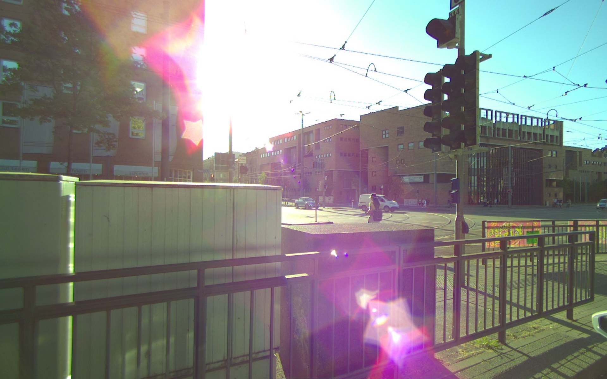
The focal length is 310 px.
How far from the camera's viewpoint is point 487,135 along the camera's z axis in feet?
226

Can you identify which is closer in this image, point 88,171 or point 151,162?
point 88,171

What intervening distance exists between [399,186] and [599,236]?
5459 centimetres

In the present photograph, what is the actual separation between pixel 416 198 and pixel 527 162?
29842 mm

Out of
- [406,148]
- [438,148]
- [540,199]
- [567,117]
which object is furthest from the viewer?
[540,199]

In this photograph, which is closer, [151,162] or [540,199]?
[151,162]

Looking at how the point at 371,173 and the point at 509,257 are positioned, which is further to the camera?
the point at 371,173

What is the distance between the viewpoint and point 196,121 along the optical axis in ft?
90.0

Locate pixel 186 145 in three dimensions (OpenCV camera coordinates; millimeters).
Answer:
(-10350, -3863, 27067)

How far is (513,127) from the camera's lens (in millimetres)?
70809

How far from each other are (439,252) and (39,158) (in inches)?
1052

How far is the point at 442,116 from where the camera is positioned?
537 centimetres

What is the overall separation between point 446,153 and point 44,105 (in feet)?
51.4

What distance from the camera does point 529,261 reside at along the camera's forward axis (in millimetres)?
7204

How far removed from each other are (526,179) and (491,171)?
31.3 ft

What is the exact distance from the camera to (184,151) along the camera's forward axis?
26939 millimetres

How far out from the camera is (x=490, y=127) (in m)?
71.4

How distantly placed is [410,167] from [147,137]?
5396cm

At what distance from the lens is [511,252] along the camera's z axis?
8.17 meters

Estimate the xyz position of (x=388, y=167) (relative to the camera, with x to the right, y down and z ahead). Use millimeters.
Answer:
(18656, -5338, 70739)

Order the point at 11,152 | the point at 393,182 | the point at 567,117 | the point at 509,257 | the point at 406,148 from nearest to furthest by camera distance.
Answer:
the point at 509,257 → the point at 567,117 → the point at 11,152 → the point at 393,182 → the point at 406,148

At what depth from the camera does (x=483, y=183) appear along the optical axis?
64.8m

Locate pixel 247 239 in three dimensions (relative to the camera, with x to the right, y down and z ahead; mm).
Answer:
(-1984, 1556, 10515)
